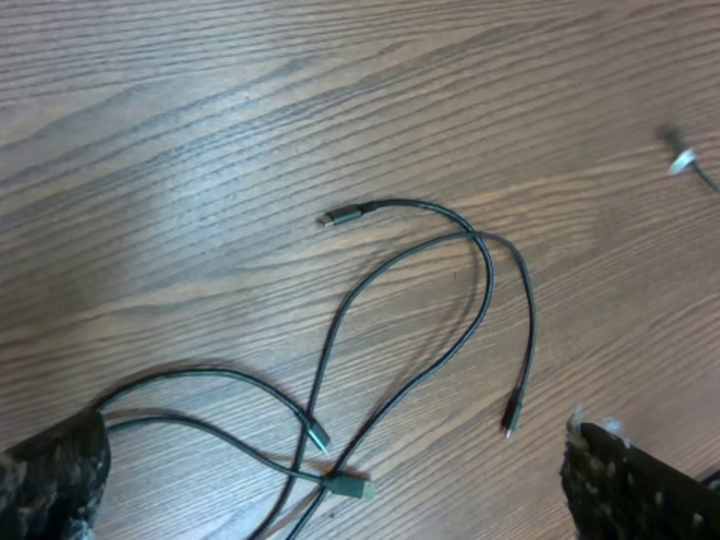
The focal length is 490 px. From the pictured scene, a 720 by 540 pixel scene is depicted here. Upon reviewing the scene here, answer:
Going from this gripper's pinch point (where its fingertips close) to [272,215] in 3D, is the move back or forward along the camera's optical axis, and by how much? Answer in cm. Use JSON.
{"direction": "forward", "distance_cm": 22.5}

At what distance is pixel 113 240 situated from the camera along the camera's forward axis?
0.285m

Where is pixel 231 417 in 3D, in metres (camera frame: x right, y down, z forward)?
(-0.087, 0.100, 0.325)

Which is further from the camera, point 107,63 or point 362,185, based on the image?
point 362,185

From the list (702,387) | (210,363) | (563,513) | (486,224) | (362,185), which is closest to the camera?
(210,363)

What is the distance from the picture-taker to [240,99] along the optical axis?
30.4cm

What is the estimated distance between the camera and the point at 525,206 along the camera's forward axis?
401 mm

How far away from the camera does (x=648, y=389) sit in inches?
19.11

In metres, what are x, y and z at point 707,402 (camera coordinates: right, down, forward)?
(0.367, 0.141, 0.524)

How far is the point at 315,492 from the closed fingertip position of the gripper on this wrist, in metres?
0.294

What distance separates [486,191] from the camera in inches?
15.14

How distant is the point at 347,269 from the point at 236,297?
8.0 cm

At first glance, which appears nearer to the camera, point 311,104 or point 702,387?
point 311,104

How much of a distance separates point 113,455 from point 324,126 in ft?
0.825

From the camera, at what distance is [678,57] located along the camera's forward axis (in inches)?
17.69

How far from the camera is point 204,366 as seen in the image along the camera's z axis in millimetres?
314

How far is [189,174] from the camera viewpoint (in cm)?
29.7

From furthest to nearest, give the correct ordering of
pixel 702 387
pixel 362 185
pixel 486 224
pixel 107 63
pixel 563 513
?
1. pixel 702 387
2. pixel 563 513
3. pixel 486 224
4. pixel 362 185
5. pixel 107 63

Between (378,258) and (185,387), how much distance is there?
0.158m

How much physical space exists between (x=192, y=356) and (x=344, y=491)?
15.2 cm

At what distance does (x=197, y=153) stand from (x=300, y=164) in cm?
6.7

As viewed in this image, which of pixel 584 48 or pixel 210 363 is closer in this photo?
pixel 210 363

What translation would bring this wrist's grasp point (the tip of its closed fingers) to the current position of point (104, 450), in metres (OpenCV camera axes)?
(-0.046, 0.002, -0.001)

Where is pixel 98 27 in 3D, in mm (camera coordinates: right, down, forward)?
(-149, -138, 269)

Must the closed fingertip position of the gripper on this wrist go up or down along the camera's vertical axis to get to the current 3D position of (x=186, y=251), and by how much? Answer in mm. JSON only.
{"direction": "up", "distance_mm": 46}

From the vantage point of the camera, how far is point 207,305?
1.020 feet

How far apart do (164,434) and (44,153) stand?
0.184 metres
